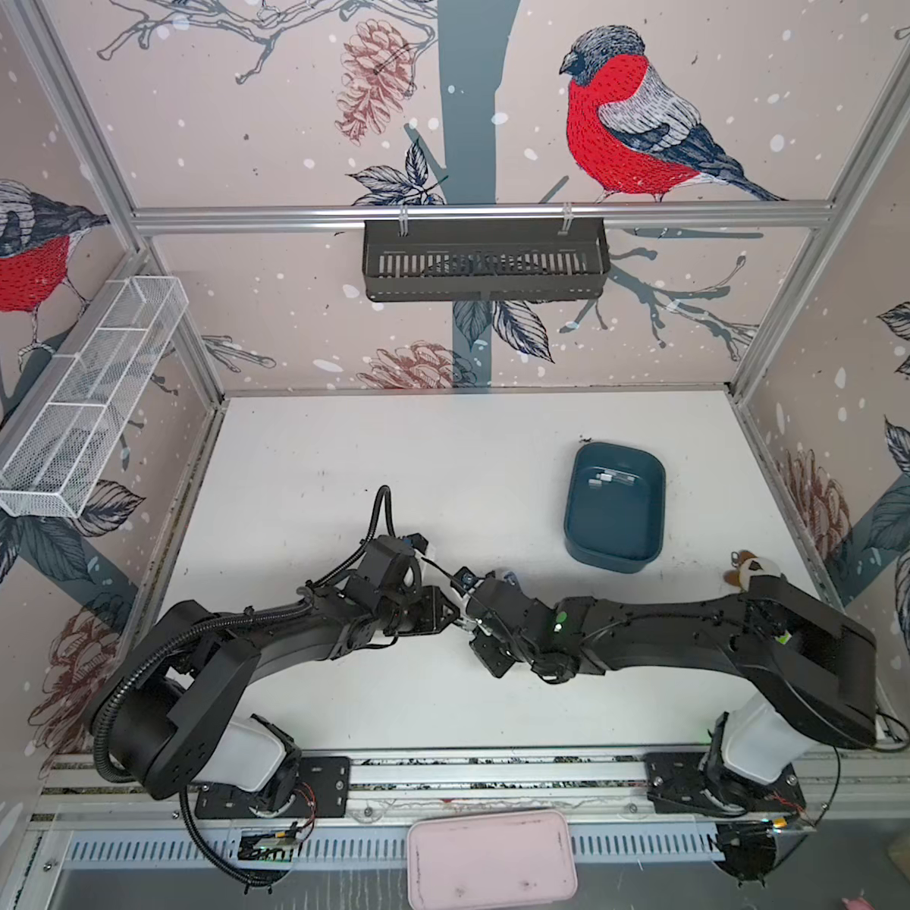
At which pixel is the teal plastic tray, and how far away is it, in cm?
(615, 494), 106.0 cm
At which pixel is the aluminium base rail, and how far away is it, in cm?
(633, 807), 73.0 cm
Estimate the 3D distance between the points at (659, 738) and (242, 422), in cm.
97.7
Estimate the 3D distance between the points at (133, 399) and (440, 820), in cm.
71.7
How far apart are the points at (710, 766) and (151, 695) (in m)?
0.632
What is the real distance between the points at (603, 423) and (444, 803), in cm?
75.4
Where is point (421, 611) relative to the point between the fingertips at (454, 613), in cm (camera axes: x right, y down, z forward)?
-4.9, -3.2, -9.1
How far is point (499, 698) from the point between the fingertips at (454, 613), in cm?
14.0
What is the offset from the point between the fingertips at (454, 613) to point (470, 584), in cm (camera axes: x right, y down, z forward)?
2.1, -7.8, -11.7
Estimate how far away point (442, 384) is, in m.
1.276
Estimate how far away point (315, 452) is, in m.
1.132
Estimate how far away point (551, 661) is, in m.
0.623
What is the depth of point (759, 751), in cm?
58.1
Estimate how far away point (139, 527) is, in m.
1.004
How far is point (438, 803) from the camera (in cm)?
73.9
